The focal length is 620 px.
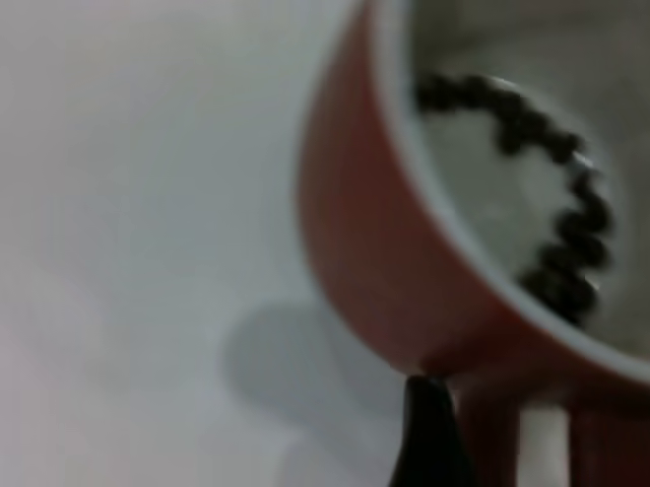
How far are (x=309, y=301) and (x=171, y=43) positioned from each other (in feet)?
0.28

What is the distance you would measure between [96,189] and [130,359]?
0.05 metres

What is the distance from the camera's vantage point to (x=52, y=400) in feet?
0.55

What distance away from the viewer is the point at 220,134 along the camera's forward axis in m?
0.18

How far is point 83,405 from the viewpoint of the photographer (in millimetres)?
167

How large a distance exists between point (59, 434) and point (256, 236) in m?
0.07

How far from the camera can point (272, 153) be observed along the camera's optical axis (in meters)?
0.18

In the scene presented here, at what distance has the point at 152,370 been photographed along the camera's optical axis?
17.0 cm

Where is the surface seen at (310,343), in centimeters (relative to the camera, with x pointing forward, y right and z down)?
(17.7, -0.3, 2.7)

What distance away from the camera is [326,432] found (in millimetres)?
174

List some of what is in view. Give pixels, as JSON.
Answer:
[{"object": "cup", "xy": [366, 233]}]

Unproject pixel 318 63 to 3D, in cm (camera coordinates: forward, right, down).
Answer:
(18.6, 0.0, -5.6)

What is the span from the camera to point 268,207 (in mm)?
180

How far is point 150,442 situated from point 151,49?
111mm

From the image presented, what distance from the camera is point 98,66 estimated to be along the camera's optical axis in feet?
0.58
